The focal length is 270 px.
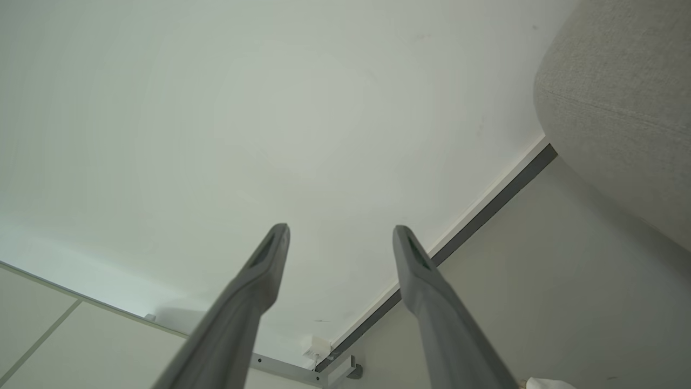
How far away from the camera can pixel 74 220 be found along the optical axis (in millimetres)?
760

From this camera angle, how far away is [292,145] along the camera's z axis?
2.049 ft

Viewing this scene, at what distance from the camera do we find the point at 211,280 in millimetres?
896

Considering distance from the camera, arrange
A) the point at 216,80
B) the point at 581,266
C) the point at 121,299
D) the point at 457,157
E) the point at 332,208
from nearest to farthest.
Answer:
1. the point at 581,266
2. the point at 216,80
3. the point at 457,157
4. the point at 332,208
5. the point at 121,299

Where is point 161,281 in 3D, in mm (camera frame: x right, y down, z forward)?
(-635, 230, 906)

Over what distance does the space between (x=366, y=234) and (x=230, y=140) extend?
1.411ft

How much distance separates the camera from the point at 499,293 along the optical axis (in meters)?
0.606

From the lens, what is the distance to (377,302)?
92.6 cm

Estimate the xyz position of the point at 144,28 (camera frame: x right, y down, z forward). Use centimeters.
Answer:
(-38.9, -36.3, 49.5)

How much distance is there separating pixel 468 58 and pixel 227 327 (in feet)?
2.053

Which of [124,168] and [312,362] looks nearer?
[124,168]

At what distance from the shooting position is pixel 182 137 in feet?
2.033

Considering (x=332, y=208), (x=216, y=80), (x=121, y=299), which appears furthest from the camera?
(x=121, y=299)

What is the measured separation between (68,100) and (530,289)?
1095 mm

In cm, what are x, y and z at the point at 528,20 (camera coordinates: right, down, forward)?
(34.4, -36.5, 47.5)

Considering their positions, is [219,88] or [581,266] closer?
[581,266]

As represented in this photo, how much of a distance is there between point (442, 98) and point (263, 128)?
0.400 metres

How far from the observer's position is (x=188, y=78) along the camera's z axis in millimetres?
547

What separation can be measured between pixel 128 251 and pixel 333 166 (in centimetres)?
72.3

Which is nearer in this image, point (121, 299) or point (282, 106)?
point (282, 106)

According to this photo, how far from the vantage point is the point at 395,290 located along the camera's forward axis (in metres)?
0.880

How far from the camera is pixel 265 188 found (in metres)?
0.692

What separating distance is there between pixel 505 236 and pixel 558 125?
41.8 cm
